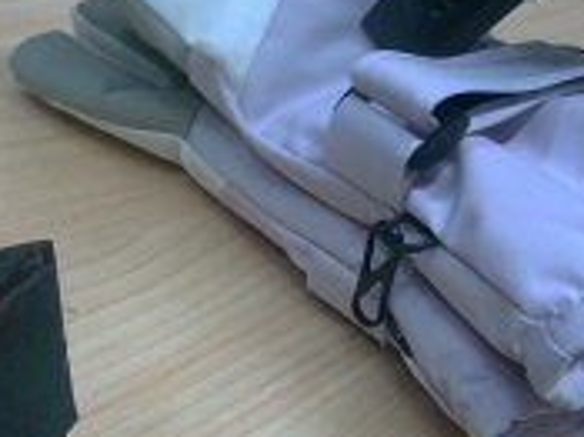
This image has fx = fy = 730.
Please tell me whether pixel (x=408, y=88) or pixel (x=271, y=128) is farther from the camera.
pixel (x=271, y=128)
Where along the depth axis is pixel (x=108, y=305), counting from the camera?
0.190 metres
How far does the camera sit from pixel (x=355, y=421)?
0.162 metres
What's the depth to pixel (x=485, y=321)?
0.140 metres
